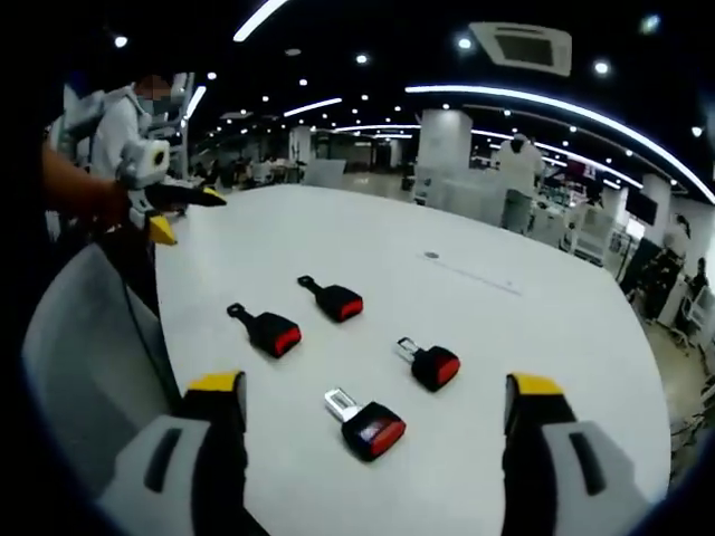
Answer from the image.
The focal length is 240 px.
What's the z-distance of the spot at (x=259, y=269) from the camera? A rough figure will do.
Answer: 49 centimetres
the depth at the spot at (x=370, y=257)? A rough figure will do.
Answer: 58 centimetres
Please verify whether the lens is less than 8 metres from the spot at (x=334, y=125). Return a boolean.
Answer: true
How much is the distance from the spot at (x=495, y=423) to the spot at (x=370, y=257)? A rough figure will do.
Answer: 46 centimetres
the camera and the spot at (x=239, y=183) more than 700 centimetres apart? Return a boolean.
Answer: false
